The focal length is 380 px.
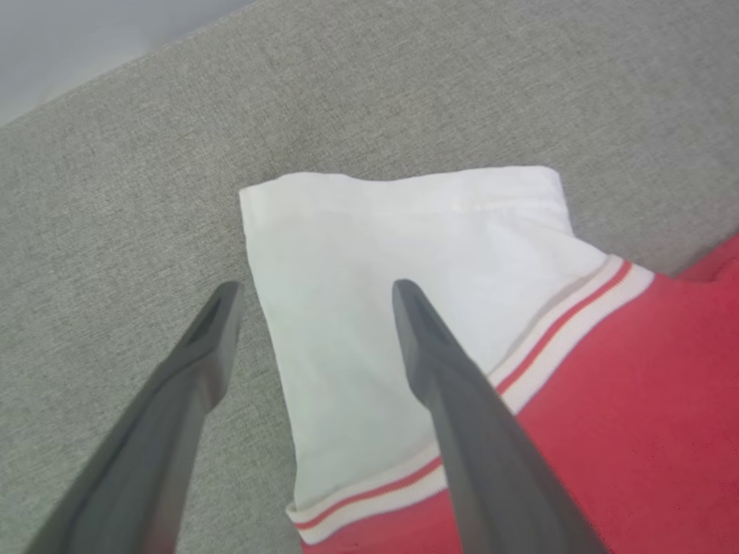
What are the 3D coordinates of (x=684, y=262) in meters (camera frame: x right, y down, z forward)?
(0.140, -0.006, 0.176)

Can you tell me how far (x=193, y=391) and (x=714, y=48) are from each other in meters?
0.283

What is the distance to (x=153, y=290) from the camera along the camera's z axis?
0.147m

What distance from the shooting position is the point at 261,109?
0.162 meters

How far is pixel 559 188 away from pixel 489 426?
13.5cm

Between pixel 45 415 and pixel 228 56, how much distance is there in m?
0.173

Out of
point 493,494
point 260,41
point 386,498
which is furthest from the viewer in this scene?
point 260,41

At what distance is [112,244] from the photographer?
0.147 metres

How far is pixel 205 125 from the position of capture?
15.9cm

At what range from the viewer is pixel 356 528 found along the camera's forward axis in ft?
0.477

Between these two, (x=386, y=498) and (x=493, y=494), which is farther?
(x=386, y=498)

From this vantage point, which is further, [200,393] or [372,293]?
[372,293]

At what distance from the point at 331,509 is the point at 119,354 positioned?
0.103 metres

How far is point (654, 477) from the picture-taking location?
6.47 inches

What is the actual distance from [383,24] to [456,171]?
82 millimetres

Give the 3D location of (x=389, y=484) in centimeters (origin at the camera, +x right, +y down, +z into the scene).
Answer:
(0.8, 8.1, 14.9)

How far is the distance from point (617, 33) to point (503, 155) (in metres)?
0.096

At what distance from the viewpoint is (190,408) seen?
0.069m

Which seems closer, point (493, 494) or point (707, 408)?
point (493, 494)

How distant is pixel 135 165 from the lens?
0.505ft

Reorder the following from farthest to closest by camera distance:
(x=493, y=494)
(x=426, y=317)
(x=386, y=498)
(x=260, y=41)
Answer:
1. (x=260, y=41)
2. (x=386, y=498)
3. (x=426, y=317)
4. (x=493, y=494)

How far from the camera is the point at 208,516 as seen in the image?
0.458 ft

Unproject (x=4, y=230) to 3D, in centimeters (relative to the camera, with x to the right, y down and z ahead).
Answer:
(-15.7, -2.0, 14.4)
